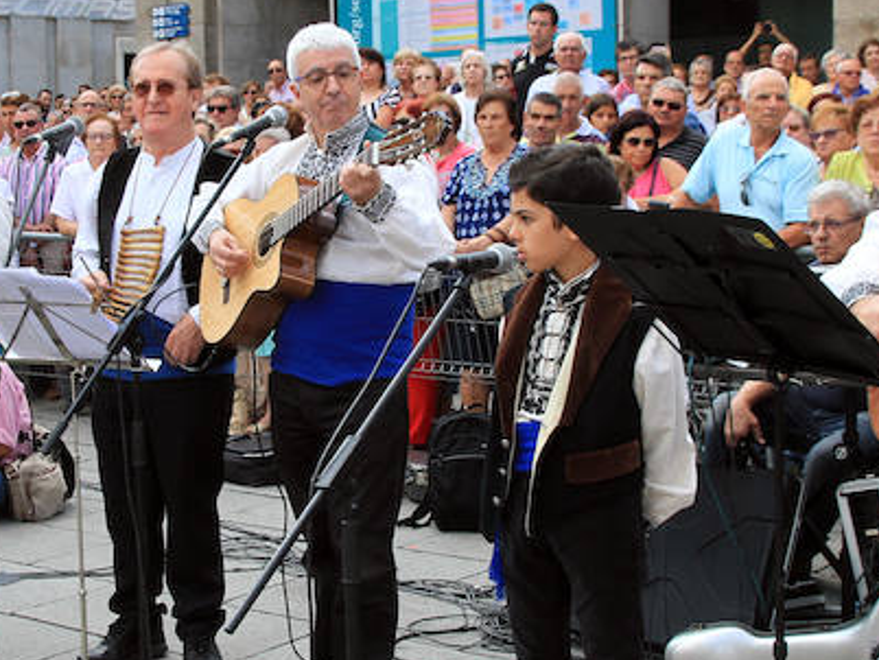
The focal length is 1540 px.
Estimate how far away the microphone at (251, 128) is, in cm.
484.0
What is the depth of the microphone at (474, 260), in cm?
347.1
